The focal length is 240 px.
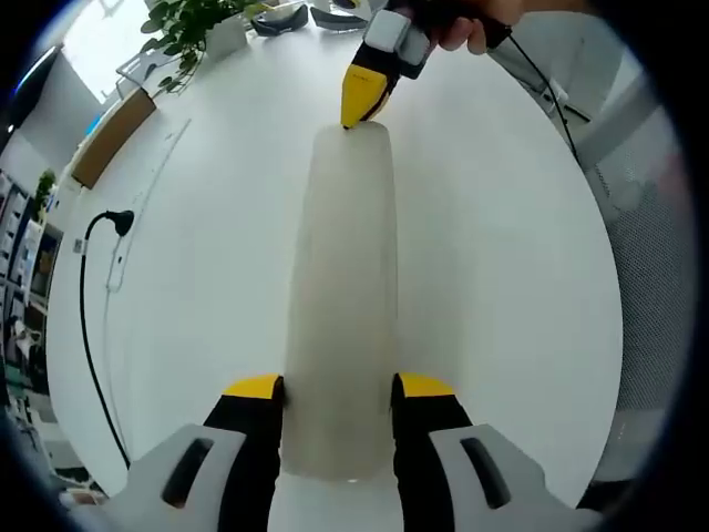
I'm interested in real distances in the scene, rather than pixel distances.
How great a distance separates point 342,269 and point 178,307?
0.502 ft

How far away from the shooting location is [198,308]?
6.21 inches

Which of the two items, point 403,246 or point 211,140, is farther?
point 211,140

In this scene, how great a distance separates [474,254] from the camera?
14.6cm

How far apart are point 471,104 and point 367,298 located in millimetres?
271

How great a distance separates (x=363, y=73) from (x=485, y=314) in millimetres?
173

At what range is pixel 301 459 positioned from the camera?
85 millimetres

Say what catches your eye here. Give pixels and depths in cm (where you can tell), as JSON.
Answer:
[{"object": "potted plant", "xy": [188, 28]}, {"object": "mesh chair", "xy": [654, 299]}, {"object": "cardboard box", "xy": [111, 139]}, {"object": "plug", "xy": [125, 222]}, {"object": "white table", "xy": [499, 244], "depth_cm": 14.6}]

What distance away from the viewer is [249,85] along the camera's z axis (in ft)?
0.88

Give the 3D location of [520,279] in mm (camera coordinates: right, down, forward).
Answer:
(126, 8, 136)

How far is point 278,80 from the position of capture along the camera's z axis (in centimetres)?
26.0

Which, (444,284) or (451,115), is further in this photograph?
(451,115)

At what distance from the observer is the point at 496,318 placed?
0.427ft

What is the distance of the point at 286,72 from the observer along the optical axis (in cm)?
26.8

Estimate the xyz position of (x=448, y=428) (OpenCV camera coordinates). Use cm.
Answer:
(3.6, 5.7, 6.3)

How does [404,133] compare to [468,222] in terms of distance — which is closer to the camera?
[468,222]

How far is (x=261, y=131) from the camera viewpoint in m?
0.21

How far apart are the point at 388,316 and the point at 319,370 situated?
0.04 m
